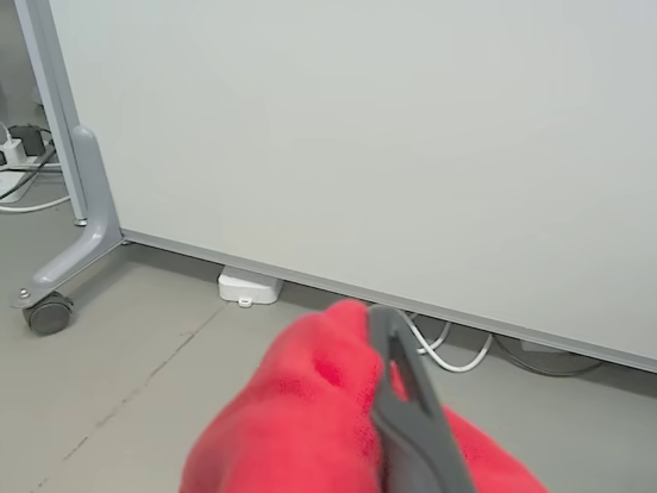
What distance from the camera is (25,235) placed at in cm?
107.9

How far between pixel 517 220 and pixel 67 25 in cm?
61.3

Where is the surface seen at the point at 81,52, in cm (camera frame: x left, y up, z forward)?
(32.0, 24.9, 79.1)

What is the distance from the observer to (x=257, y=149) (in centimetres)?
75.2

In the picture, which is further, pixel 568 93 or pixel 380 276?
pixel 380 276

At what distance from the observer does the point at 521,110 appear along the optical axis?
59.0 cm

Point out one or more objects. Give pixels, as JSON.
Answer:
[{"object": "cloth", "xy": [291, 431]}]

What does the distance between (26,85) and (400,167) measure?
162.3 centimetres

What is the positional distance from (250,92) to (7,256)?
1.927 ft

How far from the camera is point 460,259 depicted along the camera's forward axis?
70.6 centimetres

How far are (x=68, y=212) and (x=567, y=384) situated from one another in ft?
3.080

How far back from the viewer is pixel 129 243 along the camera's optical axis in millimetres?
1039

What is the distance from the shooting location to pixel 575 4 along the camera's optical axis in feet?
1.717

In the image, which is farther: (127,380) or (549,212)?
(127,380)

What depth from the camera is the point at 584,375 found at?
751 mm

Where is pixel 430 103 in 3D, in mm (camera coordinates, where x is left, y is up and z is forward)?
(-108, 152, 626)

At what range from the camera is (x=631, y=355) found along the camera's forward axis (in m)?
0.673

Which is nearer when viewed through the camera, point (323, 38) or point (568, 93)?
point (568, 93)
